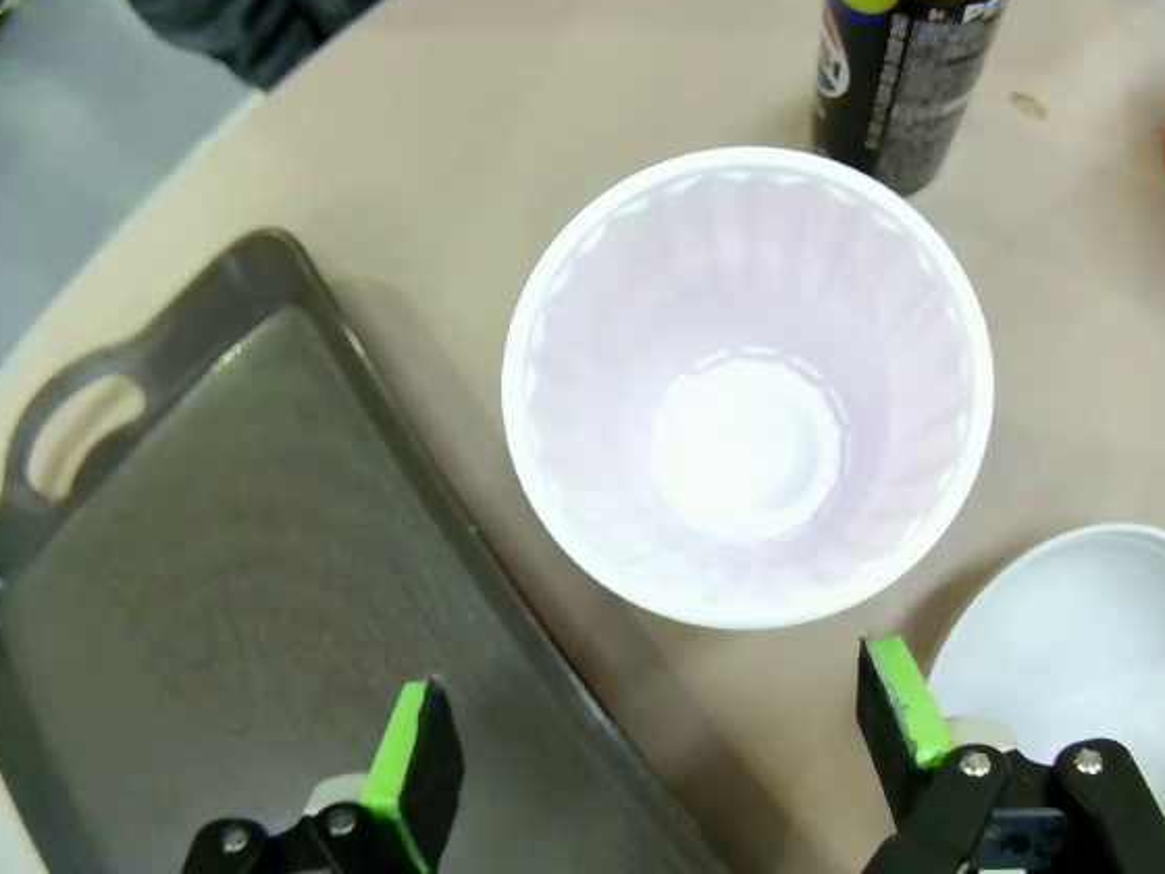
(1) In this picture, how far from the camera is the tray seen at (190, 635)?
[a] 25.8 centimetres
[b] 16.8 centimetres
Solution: a
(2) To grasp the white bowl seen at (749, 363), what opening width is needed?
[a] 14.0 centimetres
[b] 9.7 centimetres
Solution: b
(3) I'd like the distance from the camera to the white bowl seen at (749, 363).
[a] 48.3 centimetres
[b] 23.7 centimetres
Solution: b
